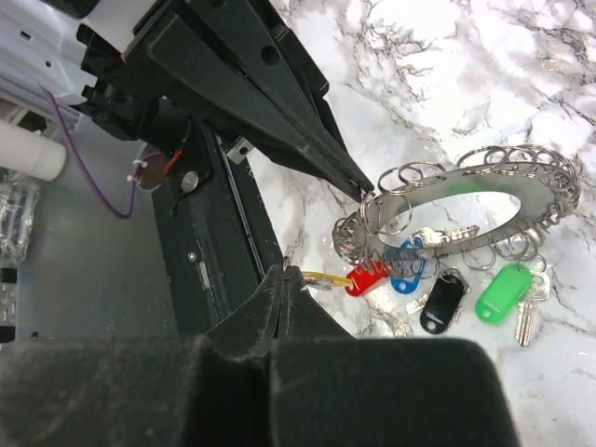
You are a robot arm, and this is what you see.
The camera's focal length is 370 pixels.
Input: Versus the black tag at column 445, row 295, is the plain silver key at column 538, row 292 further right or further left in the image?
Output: right
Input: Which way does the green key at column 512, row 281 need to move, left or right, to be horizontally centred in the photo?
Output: left
